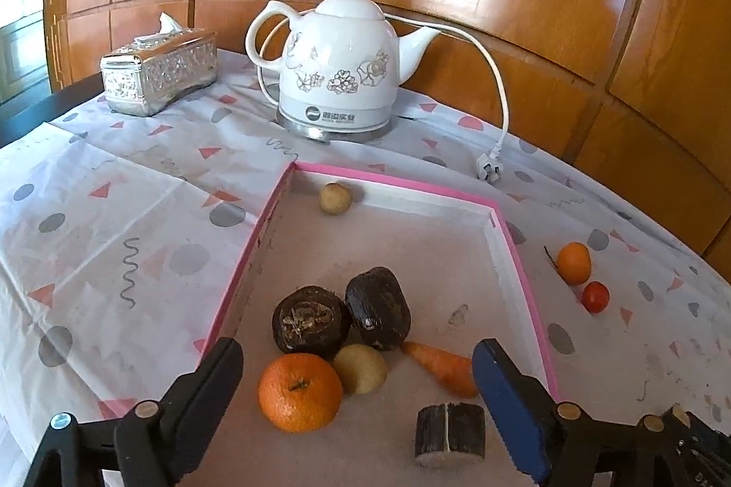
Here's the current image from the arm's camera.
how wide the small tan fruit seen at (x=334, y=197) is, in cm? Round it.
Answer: 3 centimeters
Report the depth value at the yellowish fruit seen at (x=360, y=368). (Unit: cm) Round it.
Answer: 16 centimeters
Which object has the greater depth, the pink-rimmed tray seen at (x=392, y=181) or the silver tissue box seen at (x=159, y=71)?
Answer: the silver tissue box
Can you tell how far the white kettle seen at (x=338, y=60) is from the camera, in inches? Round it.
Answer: 12 inches
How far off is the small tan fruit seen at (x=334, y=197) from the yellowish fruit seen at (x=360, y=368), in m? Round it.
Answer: 0.14 meters
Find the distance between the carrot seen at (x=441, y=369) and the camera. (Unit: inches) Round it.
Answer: 7 inches
